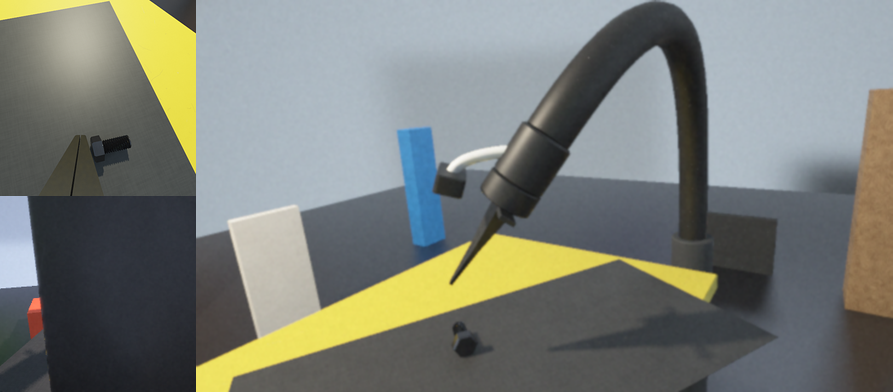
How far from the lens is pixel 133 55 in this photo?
297 millimetres

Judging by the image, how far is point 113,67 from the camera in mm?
282

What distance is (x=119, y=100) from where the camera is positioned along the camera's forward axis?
0.262 metres

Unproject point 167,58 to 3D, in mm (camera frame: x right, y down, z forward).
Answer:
(137, -78, 305)

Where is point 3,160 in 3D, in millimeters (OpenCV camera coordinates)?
(-135, 89, 210)

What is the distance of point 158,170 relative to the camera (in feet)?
0.757

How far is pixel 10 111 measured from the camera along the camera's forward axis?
9.18 inches

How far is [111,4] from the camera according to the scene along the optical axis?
33.8cm

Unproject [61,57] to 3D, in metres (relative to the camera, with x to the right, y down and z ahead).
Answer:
(-0.067, -0.076, 0.277)

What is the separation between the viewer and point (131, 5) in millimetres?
343

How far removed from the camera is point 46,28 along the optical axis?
0.295 m

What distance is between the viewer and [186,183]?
0.230 m

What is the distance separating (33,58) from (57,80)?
0.063 metres

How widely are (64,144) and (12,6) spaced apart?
299 millimetres

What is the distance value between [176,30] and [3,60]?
35.3cm
